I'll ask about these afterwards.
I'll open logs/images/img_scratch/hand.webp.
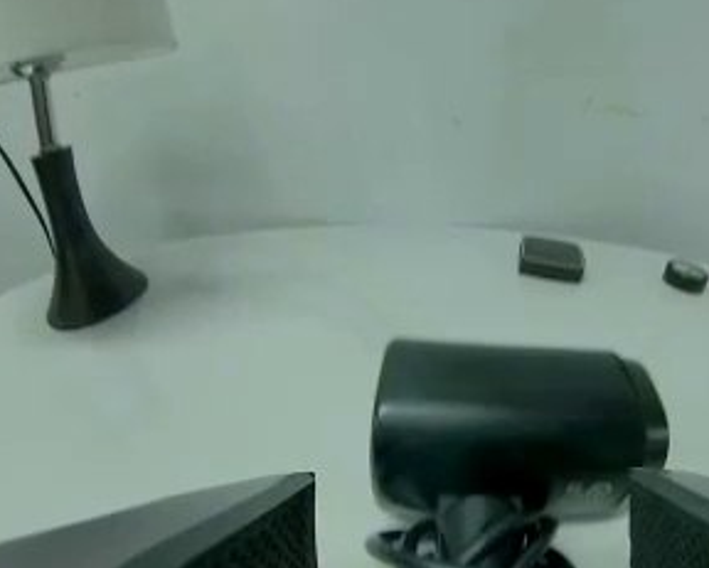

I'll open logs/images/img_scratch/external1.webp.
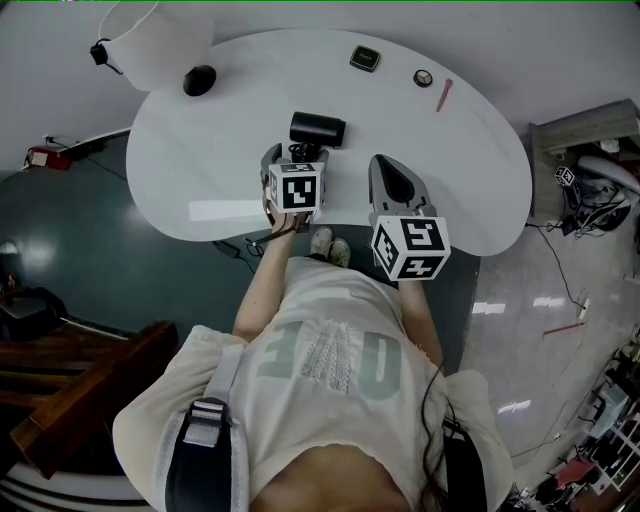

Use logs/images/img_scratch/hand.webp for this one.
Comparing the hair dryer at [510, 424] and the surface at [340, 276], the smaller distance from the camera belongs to the hair dryer at [510, 424].
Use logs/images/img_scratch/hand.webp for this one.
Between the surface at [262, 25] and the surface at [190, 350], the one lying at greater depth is the surface at [262, 25].
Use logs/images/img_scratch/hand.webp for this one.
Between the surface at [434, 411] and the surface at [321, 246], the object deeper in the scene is the surface at [321, 246].
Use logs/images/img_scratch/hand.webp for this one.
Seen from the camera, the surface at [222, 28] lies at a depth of 358 mm.
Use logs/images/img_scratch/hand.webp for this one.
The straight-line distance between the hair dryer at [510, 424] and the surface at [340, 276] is 244 mm.
